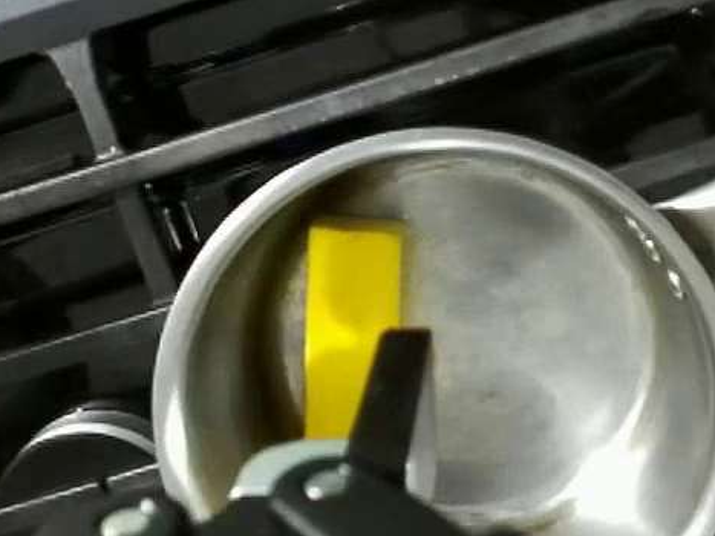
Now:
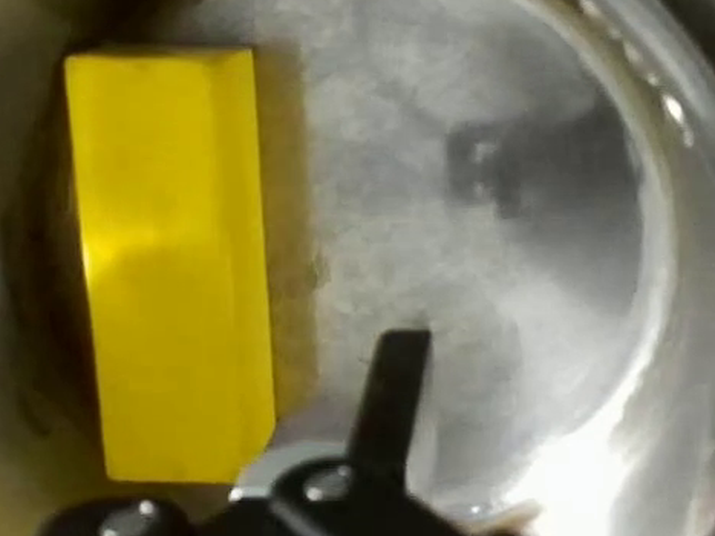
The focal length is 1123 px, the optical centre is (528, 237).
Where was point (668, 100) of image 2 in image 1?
[670, 272]
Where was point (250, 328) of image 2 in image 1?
hidden
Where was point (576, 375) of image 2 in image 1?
[588, 429]
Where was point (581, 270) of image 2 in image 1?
[594, 363]
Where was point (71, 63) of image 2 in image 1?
[312, 230]
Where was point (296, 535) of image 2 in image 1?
on the gripper
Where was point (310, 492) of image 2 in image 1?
on the gripper
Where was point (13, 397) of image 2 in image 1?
[249, 434]
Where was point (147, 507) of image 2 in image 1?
on the gripper
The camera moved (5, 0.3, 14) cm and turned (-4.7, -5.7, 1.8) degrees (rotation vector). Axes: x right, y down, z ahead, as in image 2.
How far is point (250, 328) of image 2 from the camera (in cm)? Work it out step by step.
Match in image 1: hidden, so can't triangulate
Depth by eye ≈ 21.9 cm
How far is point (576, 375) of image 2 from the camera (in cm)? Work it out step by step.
Match in image 1: (588, 429)
Lens distortion: small
Without the rotation = (588, 429) rotated by (4.7, 5.7, -1.8) degrees = (704, 333)
Shift in x = 704 − 576 = 128 px
Pixels from centre = 704 − 528 = 176 px
Depth = (focal length × move right − pixels from centre × move ahead) / shift = (1123 × 5 − 176 × 14) / 128 = (5615 − 2464) / 128 = 3151 / 128 = 24.6 cm
